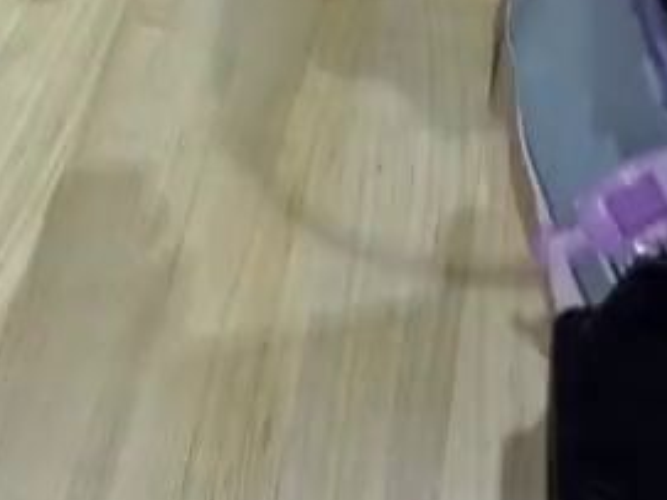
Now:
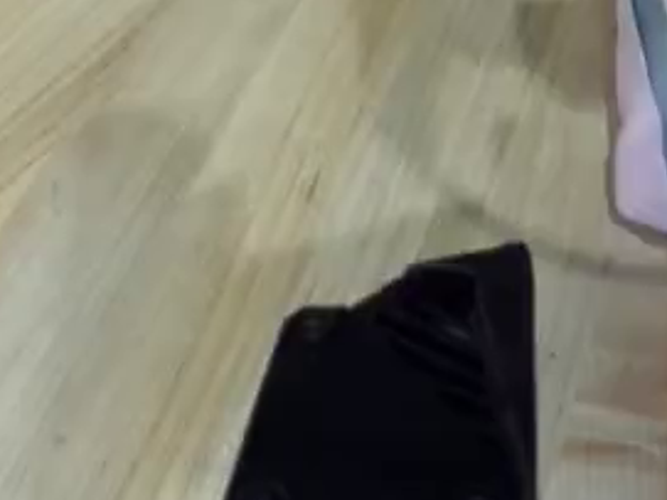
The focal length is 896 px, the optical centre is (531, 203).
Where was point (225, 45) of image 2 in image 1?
[104, 365]
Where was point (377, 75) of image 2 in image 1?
[288, 351]
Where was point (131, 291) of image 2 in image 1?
out of view
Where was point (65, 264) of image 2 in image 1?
out of view
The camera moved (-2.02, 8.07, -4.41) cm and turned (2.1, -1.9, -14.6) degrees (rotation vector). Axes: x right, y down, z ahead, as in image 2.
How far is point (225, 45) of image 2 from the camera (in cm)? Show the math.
Match in image 1: (104, 365)
Lens distortion: small
Without the rotation = (104, 365) rotated by (-2.1, 1.9, 14.6) degrees = (107, 288)
Disparity in y = 288 - 45 = 243 px
Pixels from centre = 288 - 203 = 85 px
Depth = (focal length * move down - pixels from centre * move ahead) / disparity = (896 * 8.07 - 85 * (-4.41)) / 243 = (7230.72 - (-374.85)) / 243 = 7605.57 / 243 = 31.3 cm
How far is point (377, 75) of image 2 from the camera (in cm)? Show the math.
Match in image 1: (288, 351)
Lens distortion: small
Without the rotation = (288, 351) rotated by (-2.1, 1.9, 14.6) degrees = (285, 321)
Disparity in y = 321 - 75 = 246 px
Pixels from centre = 321 - 203 = 118 px
Depth = (focal length * move down - pixels from centre * move ahead) / disparity = (896 * 8.07 - 118 * (-4.41)) / 246 = (7230.72 - (-520.38)) / 246 = 7751.1 / 246 = 31.5 cm
